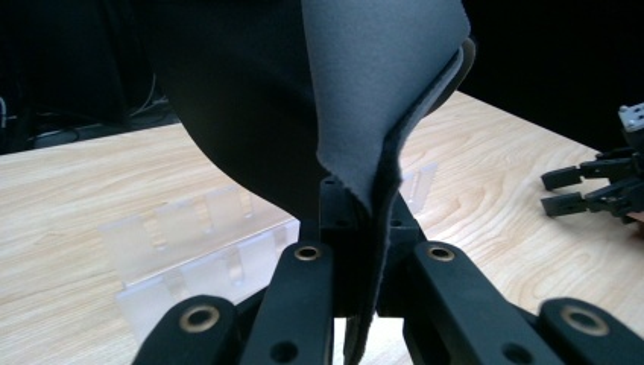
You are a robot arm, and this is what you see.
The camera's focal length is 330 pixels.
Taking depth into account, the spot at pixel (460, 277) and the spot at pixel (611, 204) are 47.2 cm apart.
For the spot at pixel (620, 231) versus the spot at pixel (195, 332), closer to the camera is the spot at pixel (195, 332).
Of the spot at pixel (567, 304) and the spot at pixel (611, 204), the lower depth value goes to the spot at pixel (567, 304).
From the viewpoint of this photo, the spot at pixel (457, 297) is 6.2 cm away.
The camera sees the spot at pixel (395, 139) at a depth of 7.2 cm.
